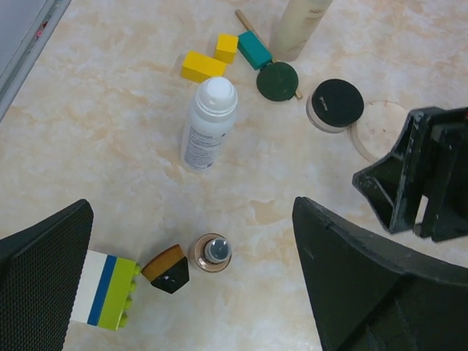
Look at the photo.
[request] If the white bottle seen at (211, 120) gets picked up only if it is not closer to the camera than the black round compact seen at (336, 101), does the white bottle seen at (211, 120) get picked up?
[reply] no
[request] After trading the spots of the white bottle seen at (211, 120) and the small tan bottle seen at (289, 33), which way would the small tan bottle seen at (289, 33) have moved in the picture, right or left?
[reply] left
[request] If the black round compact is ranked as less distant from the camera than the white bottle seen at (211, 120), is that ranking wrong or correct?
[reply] wrong
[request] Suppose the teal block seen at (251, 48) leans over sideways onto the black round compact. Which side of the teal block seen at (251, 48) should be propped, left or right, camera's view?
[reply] right
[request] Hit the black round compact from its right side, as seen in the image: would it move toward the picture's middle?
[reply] yes
